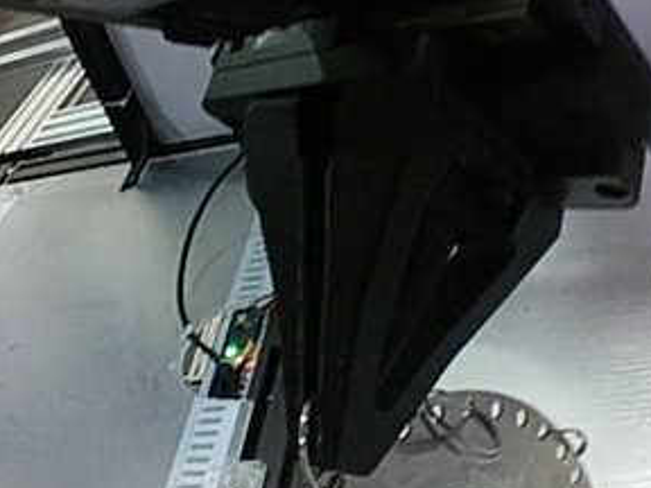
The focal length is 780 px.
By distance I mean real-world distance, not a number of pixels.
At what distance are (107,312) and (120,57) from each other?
28.5 cm

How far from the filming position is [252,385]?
553mm

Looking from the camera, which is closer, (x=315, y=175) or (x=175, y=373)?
(x=315, y=175)

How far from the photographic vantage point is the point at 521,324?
521mm

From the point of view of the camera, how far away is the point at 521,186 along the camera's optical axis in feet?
0.555

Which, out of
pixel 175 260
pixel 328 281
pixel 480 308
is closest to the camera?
pixel 328 281

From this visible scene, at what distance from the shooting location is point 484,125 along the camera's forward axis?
157 millimetres

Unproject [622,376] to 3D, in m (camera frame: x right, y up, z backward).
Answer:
(0.187, -0.086, -0.462)

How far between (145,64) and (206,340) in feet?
1.083

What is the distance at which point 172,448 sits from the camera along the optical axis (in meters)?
0.525

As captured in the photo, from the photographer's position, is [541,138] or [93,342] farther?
[93,342]

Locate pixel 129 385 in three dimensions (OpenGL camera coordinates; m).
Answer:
(-0.152, -0.112, -0.587)

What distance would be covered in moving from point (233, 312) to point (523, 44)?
49.4 cm

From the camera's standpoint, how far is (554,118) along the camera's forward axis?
6.26 inches

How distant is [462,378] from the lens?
0.502m

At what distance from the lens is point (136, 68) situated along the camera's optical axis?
2.576 ft

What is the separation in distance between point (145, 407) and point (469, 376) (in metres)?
0.238

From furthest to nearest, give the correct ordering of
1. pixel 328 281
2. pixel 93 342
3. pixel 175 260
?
1. pixel 175 260
2. pixel 93 342
3. pixel 328 281

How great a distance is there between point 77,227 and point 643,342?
0.563 meters

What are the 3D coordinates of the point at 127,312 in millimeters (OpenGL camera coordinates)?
(-170, -61, -653)

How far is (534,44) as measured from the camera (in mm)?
143

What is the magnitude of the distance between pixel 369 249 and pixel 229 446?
0.398m

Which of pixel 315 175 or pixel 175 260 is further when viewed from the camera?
pixel 175 260
